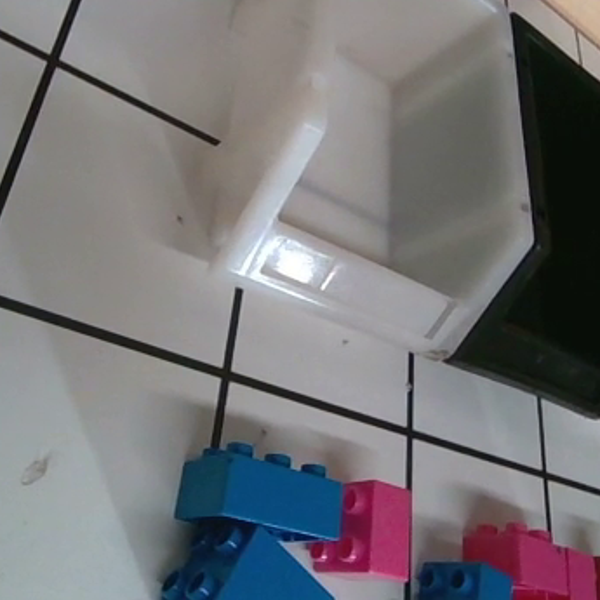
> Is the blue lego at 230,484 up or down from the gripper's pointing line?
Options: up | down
down
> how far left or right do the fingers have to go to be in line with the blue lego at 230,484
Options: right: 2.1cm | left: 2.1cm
left: 2.1cm
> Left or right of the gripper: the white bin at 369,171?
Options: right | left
right
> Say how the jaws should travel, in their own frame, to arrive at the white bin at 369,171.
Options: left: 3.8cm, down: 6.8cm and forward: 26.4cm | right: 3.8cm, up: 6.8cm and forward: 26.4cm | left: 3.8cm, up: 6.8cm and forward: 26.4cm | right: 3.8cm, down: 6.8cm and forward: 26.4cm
right: 3.8cm, down: 6.8cm and forward: 26.4cm
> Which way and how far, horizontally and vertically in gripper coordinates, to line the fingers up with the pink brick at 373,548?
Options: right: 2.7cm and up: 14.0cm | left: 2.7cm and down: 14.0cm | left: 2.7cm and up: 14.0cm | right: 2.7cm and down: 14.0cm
right: 2.7cm and down: 14.0cm
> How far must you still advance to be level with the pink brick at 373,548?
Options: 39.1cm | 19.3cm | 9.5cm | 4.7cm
9.5cm
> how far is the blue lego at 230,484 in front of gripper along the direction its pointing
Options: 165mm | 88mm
88mm
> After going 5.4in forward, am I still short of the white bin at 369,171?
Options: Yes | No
Yes
